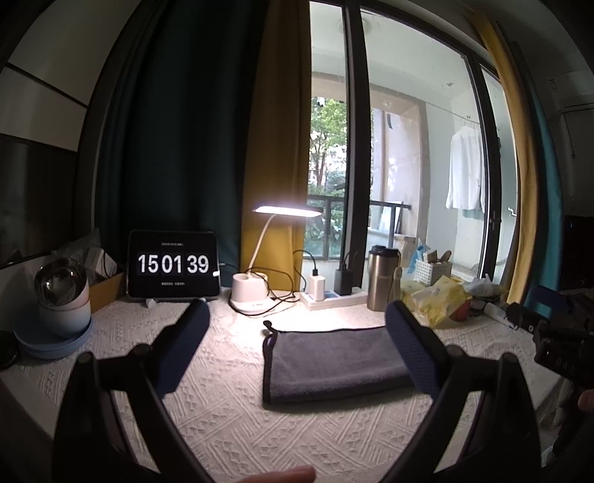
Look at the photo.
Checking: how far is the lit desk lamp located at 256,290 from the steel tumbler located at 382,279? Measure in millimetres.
318 millimetres
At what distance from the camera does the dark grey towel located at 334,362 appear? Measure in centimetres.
32.4 centimetres
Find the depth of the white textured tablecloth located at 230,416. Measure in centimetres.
20.4 centimetres
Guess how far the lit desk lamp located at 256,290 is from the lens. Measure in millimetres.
556 millimetres
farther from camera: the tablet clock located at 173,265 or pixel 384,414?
the tablet clock located at 173,265
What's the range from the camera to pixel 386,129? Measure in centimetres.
248.0 centimetres
